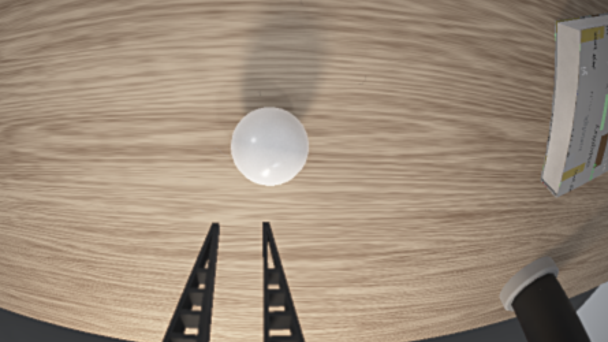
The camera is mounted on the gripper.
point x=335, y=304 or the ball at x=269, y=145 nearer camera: ball at x=269, y=145
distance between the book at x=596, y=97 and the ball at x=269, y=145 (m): 0.250
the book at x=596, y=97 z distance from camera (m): 0.172
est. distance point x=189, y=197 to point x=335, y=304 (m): 0.189
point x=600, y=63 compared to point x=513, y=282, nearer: point x=600, y=63
